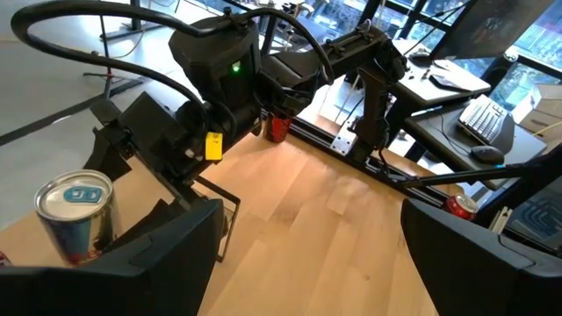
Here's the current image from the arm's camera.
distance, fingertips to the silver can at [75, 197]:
0.22 m
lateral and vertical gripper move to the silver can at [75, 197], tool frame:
0.18 m left; 0.05 m down
